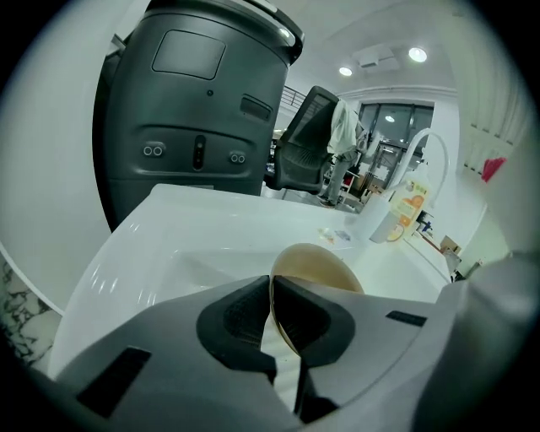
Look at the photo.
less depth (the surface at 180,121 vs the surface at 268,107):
The surface at 180,121.
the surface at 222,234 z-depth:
154 mm.
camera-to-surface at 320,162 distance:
877 mm.
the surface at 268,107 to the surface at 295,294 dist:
480 mm.
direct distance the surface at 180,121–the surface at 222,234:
299 mm.
